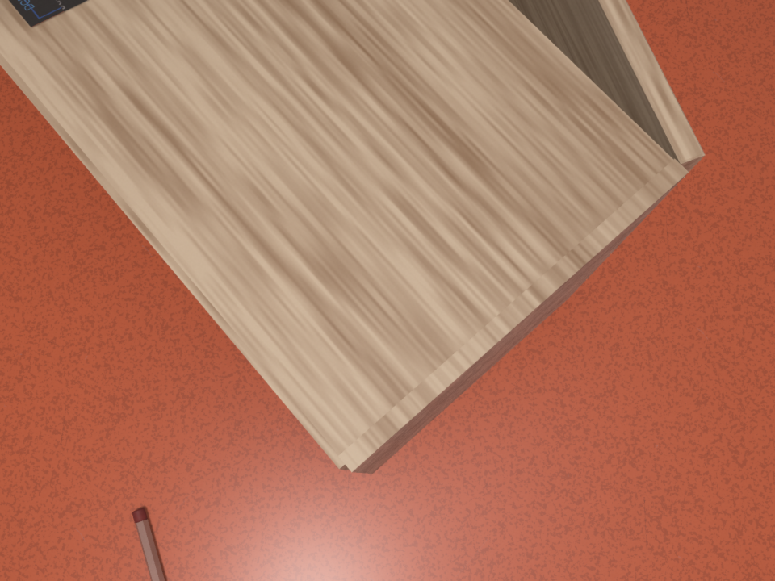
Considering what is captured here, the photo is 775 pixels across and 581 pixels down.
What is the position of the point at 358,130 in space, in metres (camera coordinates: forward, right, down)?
(0.407, -0.015, -0.083)

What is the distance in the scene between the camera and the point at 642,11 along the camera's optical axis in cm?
74.9

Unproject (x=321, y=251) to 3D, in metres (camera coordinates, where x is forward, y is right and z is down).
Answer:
(0.392, -0.033, -0.020)

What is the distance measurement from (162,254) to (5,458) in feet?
1.24

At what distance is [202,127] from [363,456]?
0.620 feet

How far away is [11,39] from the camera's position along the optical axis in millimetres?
422

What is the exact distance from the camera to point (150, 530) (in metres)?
0.64

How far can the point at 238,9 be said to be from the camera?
0.42 metres

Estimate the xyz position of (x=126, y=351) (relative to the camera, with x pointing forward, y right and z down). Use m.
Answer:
(0.681, -0.227, 0.053)

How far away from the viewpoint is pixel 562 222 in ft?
1.29

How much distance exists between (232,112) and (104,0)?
3.90 inches

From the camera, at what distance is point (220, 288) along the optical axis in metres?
0.39

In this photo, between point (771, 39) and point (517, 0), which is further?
point (771, 39)

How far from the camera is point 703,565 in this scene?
24.92 inches

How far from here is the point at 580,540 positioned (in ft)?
2.10

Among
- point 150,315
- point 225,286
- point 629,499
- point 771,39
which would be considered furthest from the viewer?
point 771,39

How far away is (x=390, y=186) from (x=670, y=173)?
143mm

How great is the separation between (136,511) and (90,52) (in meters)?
0.38

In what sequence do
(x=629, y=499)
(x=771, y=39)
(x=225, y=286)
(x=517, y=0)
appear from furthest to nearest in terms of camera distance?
(x=771, y=39), (x=629, y=499), (x=517, y=0), (x=225, y=286)

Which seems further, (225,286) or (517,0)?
(517,0)

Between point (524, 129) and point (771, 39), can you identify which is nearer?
point (524, 129)

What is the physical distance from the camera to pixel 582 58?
471 millimetres

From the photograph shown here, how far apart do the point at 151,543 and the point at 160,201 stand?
0.35 metres
